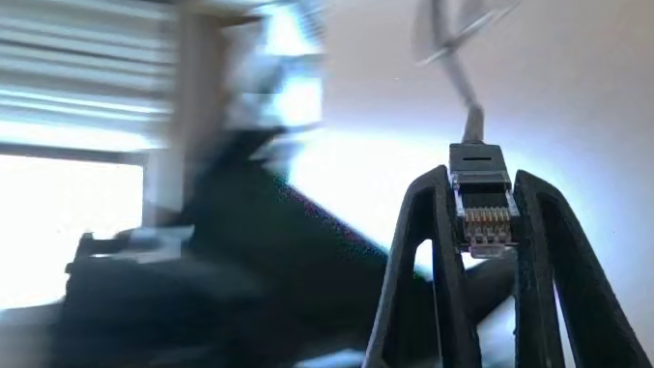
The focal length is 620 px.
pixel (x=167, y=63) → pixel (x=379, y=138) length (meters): 1.72
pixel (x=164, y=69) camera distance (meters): 2.45
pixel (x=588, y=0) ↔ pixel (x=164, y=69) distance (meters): 2.12
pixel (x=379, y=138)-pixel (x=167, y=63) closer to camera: pixel (x=379, y=138)
